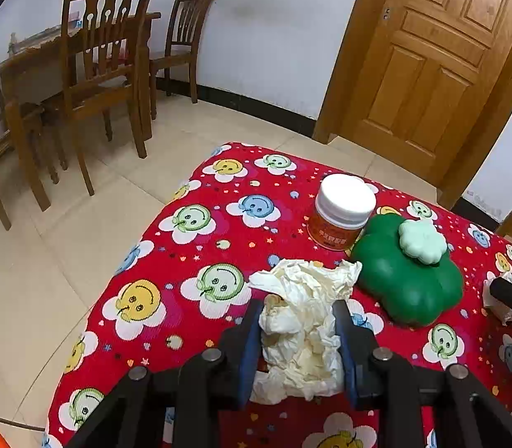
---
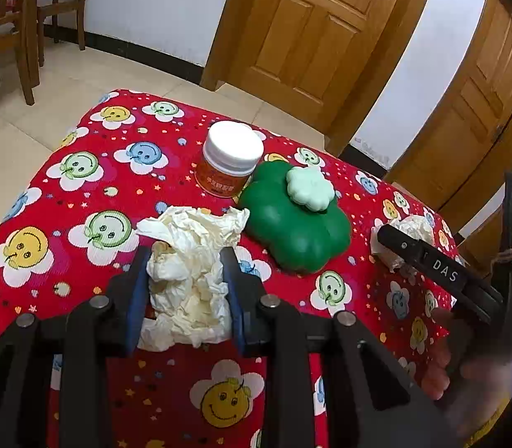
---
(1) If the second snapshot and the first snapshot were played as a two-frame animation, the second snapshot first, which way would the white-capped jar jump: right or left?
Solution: right
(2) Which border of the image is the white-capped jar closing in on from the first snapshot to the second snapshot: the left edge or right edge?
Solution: left edge
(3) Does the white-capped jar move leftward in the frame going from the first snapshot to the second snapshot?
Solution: yes
